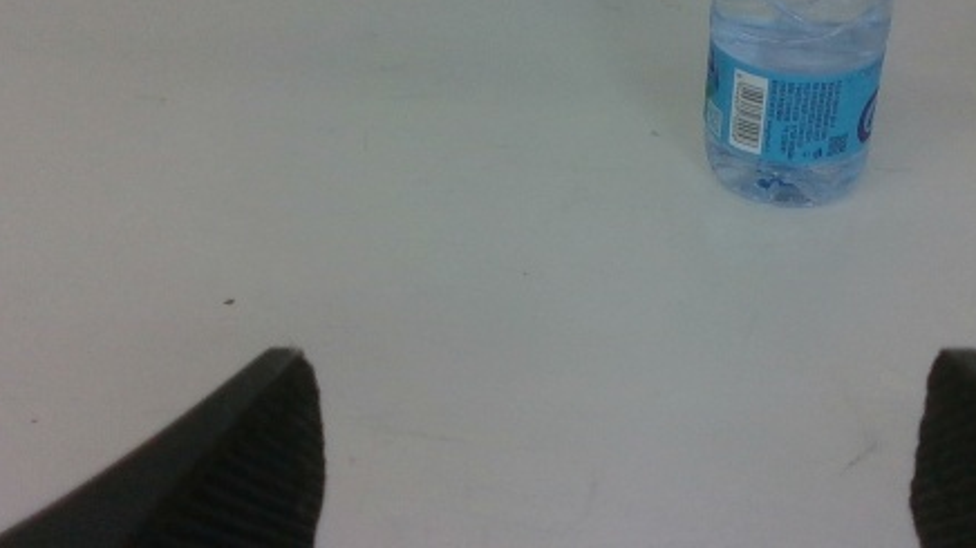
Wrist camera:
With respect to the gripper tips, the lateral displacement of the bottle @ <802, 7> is 7.0 centimeters to the right.
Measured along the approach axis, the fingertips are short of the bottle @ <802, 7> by 23.5 centimeters.
